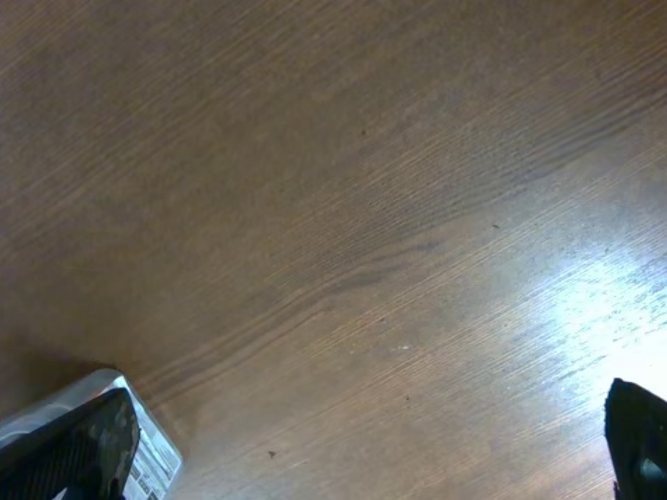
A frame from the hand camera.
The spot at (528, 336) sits 35 centimetres from the camera.
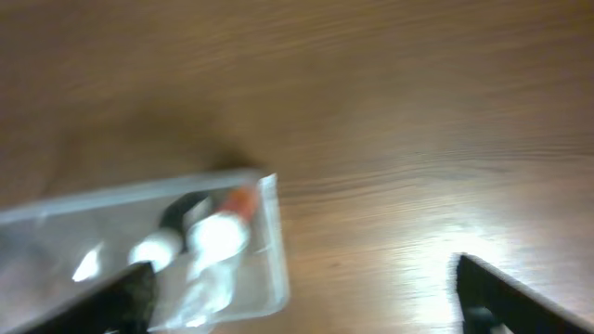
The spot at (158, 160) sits 35 centimetres from the camera.
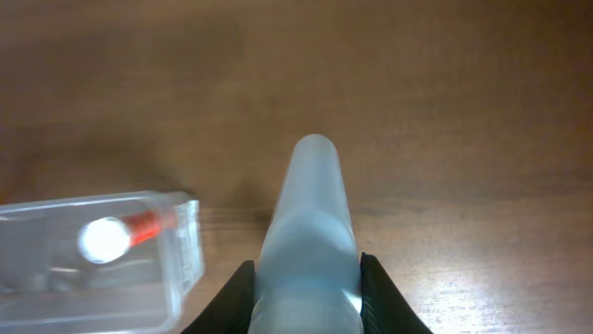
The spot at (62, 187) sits 38 centimetres from the camera.
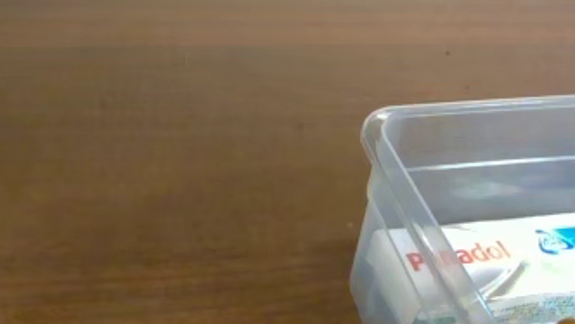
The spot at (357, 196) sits 35 centimetres from the camera.
